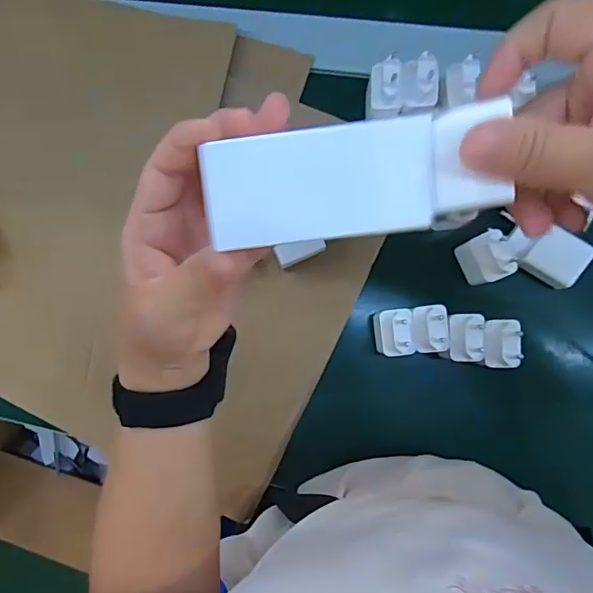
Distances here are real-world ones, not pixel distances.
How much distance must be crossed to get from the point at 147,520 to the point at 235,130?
0.219 m

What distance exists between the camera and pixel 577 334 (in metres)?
0.509

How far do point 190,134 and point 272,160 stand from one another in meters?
0.035

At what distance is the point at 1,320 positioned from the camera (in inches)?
21.99

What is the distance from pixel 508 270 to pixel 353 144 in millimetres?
268

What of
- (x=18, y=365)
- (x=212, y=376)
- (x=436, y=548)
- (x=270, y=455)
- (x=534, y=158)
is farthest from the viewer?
(x=18, y=365)

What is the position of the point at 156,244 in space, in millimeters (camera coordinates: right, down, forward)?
(-67, -24, 228)

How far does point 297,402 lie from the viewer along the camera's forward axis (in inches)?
19.09

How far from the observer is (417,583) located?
0.679 feet

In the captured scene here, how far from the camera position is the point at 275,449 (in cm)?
47.6

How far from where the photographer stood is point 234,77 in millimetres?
494

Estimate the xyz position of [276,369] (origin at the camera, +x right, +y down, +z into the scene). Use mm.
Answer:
(-23, 72, 484)

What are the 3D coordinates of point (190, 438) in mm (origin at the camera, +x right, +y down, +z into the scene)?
(-67, 88, 296)

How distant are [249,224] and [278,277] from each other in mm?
277

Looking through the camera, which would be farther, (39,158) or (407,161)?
(39,158)

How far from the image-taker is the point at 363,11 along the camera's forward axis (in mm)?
577

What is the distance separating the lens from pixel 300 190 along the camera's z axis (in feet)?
0.695

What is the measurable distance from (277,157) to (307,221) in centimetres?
2.9

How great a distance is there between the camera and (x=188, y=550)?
0.951ft

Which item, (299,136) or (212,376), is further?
(212,376)

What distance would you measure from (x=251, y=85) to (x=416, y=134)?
32.8 centimetres

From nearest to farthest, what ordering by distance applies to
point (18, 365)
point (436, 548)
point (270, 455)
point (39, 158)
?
1. point (436, 548)
2. point (270, 455)
3. point (18, 365)
4. point (39, 158)

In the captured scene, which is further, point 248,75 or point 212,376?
point 248,75
